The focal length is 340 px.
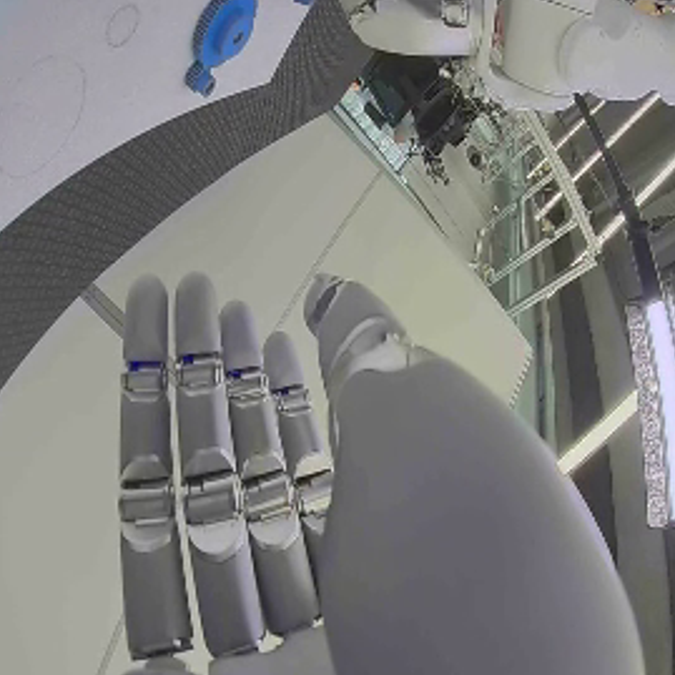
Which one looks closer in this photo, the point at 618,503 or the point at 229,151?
the point at 229,151

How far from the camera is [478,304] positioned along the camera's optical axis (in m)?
1.379

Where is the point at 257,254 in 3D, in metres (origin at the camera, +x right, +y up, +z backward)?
(-0.297, 0.249, -1.253)

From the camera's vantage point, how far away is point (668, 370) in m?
0.448

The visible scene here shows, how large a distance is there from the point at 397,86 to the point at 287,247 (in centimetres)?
98.1

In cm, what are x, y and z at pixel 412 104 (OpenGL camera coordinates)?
(35.5, 97.9, -161.6)

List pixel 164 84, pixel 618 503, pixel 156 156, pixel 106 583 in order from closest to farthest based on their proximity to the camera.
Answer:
pixel 164 84
pixel 156 156
pixel 106 583
pixel 618 503

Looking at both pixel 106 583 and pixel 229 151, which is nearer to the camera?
pixel 229 151

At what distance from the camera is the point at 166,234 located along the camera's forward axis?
118.3 centimetres

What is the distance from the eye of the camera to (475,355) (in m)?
1.383

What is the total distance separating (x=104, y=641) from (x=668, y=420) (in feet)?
5.244

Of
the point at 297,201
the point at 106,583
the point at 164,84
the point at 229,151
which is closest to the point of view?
the point at 164,84

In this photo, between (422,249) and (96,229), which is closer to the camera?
(96,229)

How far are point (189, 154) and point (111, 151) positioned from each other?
0.430 feet

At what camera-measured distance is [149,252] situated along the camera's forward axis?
1167 millimetres

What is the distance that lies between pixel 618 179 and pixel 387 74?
137.3 centimetres

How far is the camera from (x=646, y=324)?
504 mm

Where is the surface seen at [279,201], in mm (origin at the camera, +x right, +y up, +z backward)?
(-223, 415, -1279)

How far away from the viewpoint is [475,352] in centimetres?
138.3

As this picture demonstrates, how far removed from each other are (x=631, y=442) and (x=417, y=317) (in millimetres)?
2097

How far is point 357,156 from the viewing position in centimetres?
133.6

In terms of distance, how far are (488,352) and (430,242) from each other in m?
0.457

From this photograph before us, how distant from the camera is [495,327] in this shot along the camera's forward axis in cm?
139.1
